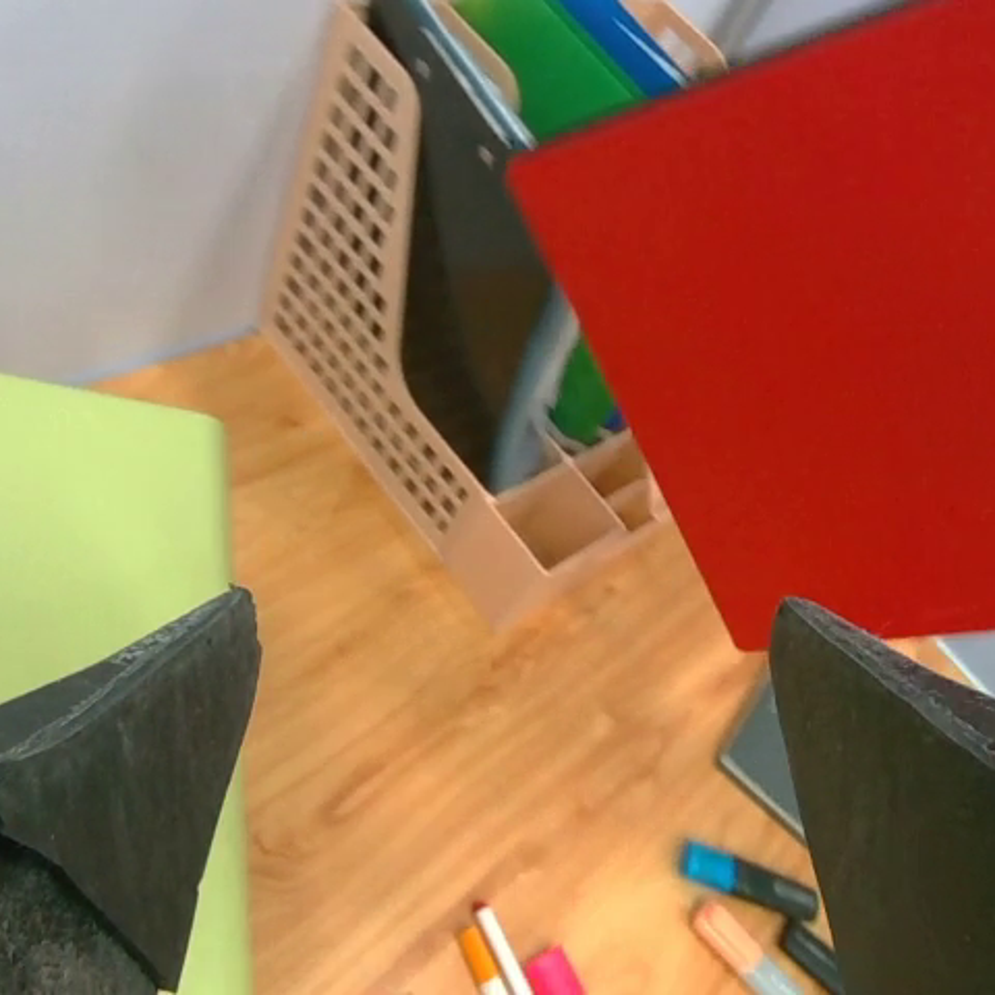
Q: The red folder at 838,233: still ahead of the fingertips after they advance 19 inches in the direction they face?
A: No.
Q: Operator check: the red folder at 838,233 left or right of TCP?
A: Right.
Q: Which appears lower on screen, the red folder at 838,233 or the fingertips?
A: The fingertips.
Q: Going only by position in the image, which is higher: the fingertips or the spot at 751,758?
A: The fingertips.
